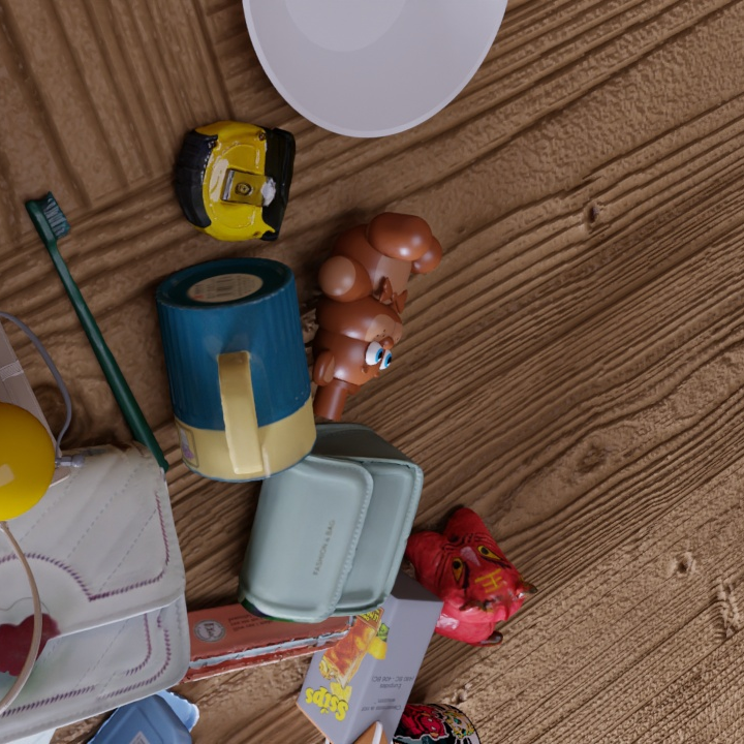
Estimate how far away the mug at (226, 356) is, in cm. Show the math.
Edges: (220, 258), (255, 481)
Physical size ≈ 12.6 cm
Size in pixels = √((255 − 220)² + (481 − 258)²) = 226 px
Focal length ≈ 950 px
Depth = focal length × physical size ÷ size in pixels = 950 × 12.6 ÷ 226 = 53.0 cm
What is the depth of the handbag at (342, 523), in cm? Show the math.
Edges: (357, 424), (308, 622)
Physical size ≈ 13.7 cm
Size in pixels = √((357 − 308)² + (622 − 424)²) = 204 px
Depth = focal length × physical size ÷ size in pixels = 950 × 13.7 ÷ 204 = 63.8 cm
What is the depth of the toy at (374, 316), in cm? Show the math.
Edges: (416, 215), (316, 418)
Physical size ≈ 13.8 cm
Size in pixels = √((416 − 316)² + (418 − 215)²) = 226 px
Depth = focal length × physical size ÷ size in pixels = 950 × 13.8 ÷ 226 = 58.0 cm
